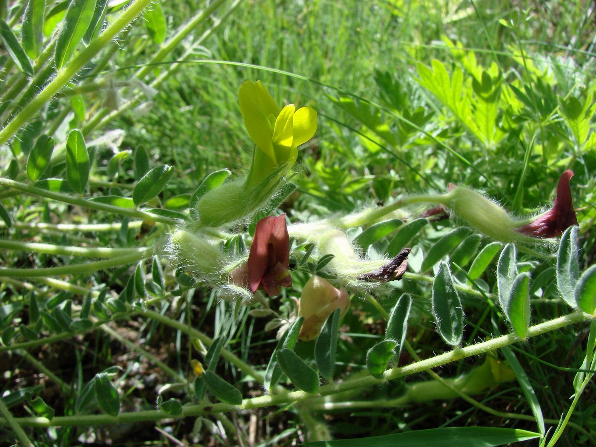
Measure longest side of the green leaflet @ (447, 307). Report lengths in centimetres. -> 1.7 centimetres
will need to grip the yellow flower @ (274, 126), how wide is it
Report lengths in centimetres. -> 1.3 centimetres
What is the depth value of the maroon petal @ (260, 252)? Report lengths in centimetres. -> 14.1 centimetres
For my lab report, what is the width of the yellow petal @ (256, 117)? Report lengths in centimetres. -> 0.6 centimetres
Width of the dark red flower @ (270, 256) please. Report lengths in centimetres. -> 0.8 centimetres
